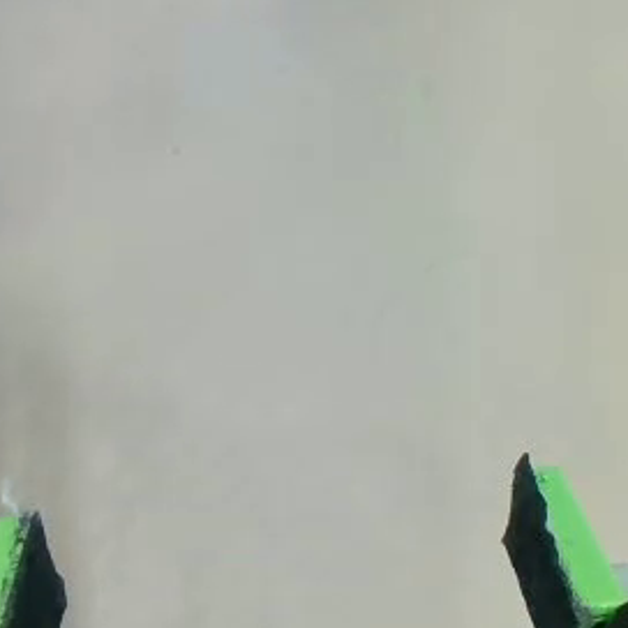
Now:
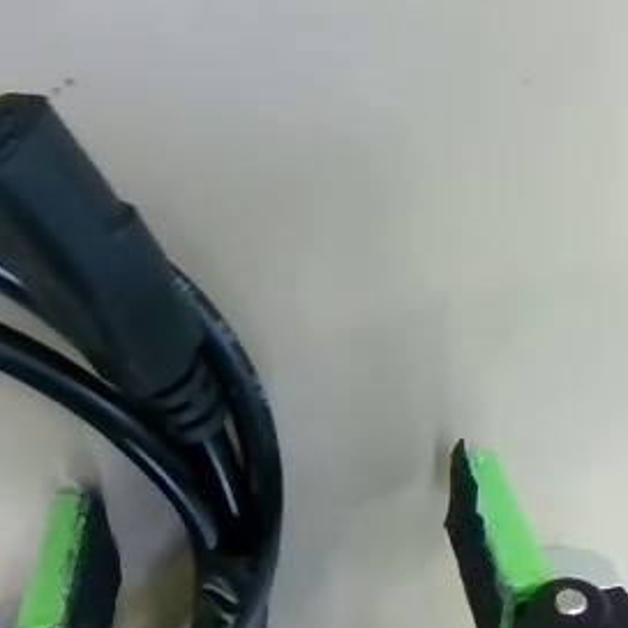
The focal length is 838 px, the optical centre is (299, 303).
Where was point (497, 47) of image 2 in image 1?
out of view
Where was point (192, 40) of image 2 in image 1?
out of view
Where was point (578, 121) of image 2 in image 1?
[94, 7]
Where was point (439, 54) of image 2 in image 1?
out of view
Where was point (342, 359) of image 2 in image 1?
out of view
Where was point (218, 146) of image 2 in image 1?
out of view
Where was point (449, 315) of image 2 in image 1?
[32, 94]
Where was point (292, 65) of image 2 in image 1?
out of view
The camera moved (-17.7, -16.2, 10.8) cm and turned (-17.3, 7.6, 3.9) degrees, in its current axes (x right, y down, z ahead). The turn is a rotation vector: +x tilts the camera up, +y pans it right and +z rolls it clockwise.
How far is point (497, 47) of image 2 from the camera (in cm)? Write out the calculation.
In image 1: out of view, so can't triangulate
Depth ≈ 13.3 cm
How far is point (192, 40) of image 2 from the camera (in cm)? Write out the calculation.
In image 1: out of view, so can't triangulate
Depth ≈ 12.5 cm
